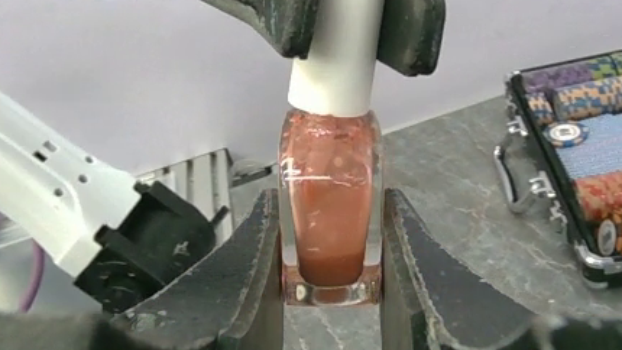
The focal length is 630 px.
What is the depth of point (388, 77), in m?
0.778
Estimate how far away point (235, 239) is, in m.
0.109
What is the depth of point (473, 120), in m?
0.693
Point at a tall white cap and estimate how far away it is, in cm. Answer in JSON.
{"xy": [334, 74], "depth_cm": 11.9}
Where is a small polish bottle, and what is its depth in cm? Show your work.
Position in the image: (330, 193)
Opposite edges: (284, 126), (378, 129)
Size in pixels = √((378 − 284)² + (129 − 126)²) = 94 px
Real size ≈ 1.9 cm
Distance from the camera = focal length × real size / size in pixels = 630 × 1.9 / 94 = 12.7 cm
